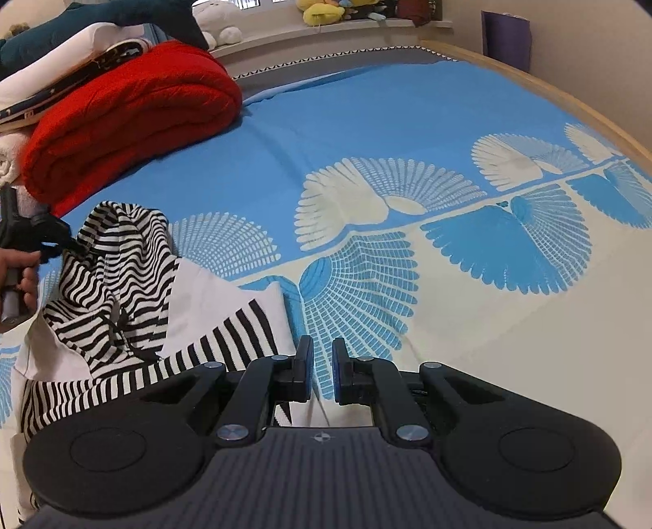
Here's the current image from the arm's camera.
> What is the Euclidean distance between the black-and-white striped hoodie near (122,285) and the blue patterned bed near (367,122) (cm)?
49.6 centimeters.
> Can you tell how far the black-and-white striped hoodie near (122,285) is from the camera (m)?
0.332 meters.
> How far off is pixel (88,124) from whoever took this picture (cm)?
43.3 centimeters.
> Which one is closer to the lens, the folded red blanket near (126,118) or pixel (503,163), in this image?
Pixel (503,163).
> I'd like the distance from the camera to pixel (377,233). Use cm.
34.1 centimeters.
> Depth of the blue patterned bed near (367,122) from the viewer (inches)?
20.8 inches.
